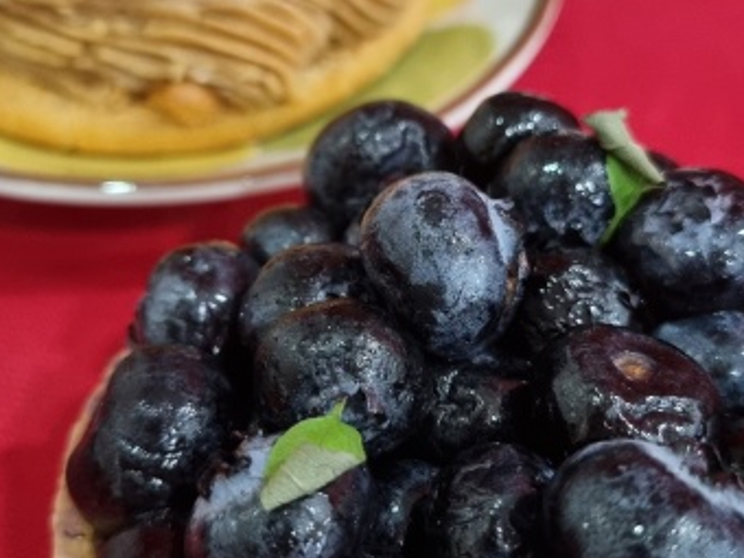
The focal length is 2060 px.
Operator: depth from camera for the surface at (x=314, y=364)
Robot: 16.8 cm.
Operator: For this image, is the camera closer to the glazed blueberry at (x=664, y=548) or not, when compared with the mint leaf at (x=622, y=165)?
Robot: Yes.
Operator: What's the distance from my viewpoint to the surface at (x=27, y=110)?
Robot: 26.2 cm.
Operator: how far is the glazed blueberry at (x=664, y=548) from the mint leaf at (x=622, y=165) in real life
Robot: 4.5 cm.
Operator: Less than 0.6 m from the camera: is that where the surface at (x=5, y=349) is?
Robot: Yes.
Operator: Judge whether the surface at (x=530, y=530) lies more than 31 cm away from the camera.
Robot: No.
